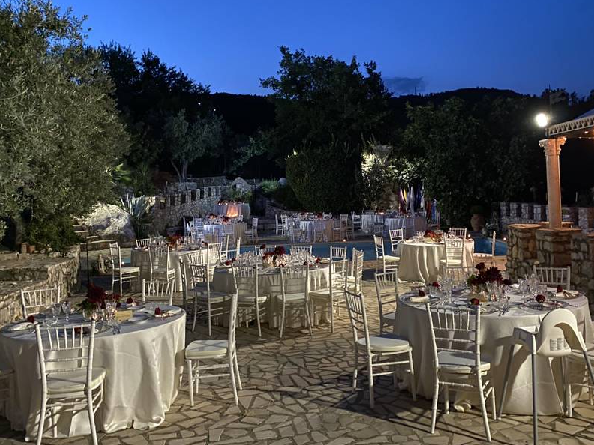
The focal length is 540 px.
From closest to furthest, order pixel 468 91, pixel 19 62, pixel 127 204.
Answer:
pixel 19 62, pixel 127 204, pixel 468 91

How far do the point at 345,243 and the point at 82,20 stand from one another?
414 inches

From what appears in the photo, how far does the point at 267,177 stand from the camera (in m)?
45.4

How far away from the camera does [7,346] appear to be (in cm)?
455

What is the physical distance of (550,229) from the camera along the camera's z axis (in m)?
8.68

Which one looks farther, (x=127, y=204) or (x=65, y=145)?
(x=127, y=204)

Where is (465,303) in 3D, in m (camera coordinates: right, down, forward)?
(1.53, 0.74, 4.92)

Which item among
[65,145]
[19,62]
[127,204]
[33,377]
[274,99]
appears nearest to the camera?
[33,377]

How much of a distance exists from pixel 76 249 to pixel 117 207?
6252mm

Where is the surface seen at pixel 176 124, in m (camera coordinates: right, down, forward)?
(-7.80, -6.36, 35.51)

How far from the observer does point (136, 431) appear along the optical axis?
440 centimetres

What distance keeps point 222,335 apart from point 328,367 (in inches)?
81.0

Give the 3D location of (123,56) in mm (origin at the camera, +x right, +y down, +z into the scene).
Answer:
(-11768, -11273, 37165)

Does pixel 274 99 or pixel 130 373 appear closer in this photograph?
pixel 130 373

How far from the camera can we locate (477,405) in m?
4.52

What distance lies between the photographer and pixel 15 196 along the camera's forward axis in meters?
7.21

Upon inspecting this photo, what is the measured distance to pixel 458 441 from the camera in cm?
391

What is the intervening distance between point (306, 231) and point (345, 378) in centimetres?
1347

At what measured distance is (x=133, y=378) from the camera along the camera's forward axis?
4469 millimetres

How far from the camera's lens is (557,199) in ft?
30.9

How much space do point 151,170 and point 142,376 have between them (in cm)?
2932

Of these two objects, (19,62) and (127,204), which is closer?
(19,62)

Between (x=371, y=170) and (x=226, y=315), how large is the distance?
17335mm
